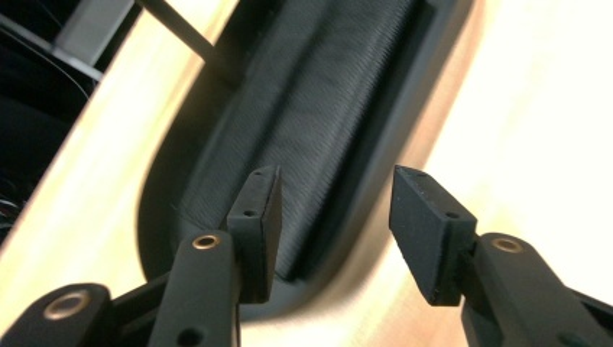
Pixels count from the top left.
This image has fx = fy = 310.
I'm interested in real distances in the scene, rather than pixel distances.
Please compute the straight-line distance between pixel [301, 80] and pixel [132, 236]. around 7.2 inches
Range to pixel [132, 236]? around 9.9 inches
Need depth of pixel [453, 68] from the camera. around 6.8 inches
